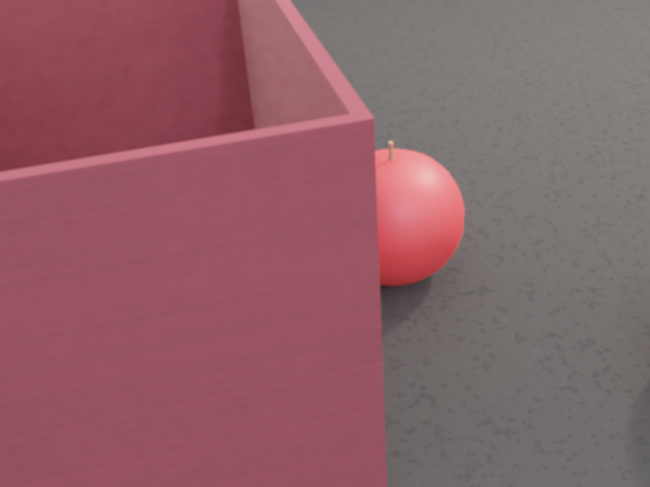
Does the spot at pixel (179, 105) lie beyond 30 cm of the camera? yep
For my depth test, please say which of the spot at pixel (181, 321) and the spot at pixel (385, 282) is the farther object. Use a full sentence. Of the spot at pixel (181, 321) and the spot at pixel (385, 282), the camera is farther from the spot at pixel (385, 282).
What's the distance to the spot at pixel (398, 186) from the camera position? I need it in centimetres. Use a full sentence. The distance between the lens and the spot at pixel (398, 186) is 38 cm.
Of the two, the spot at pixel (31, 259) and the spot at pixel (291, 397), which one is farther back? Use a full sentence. Checking the spot at pixel (31, 259) against the spot at pixel (291, 397), the farther from the camera turns out to be the spot at pixel (291, 397).
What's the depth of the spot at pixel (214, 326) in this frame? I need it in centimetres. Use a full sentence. The spot at pixel (214, 326) lies at roughly 24 cm from the camera.
